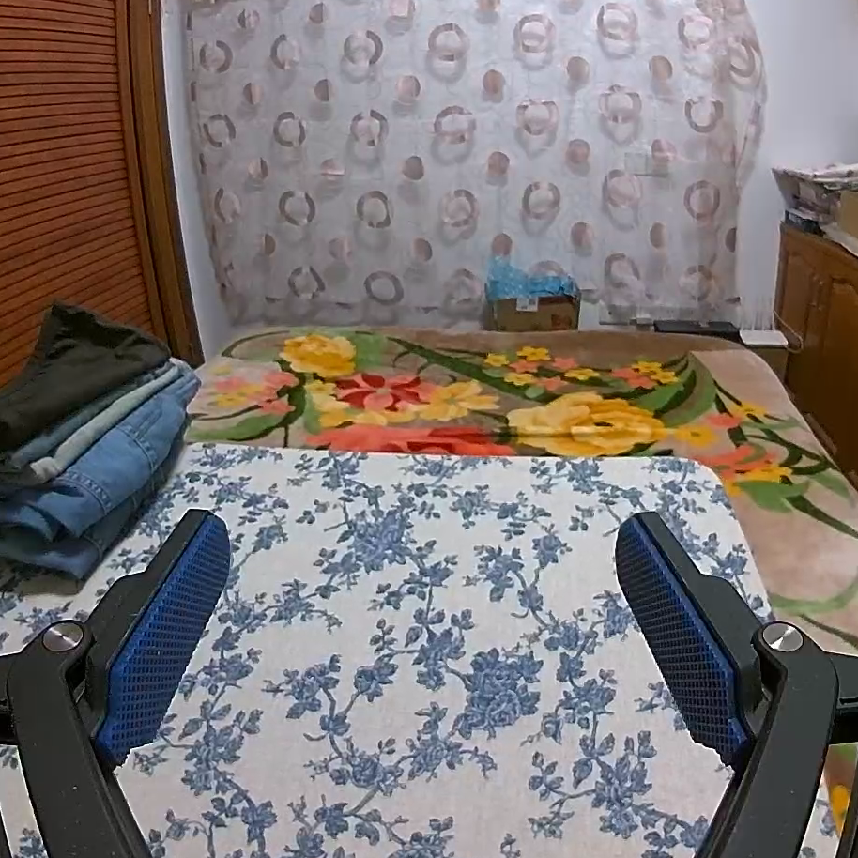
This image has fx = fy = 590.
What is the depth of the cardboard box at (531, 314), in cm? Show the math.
Physical size ≈ 30.4 cm
Endpoints: (490, 315), (578, 313)
Size in pixels = √((578 - 490)² + (315 - 313)²) = 88 px
Distance = focal length × physical size / size in pixels = 590 × 30.4 / 88 = 203.8 cm
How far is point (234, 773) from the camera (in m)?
0.27
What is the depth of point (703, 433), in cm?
105.4
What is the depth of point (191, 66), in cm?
201.2
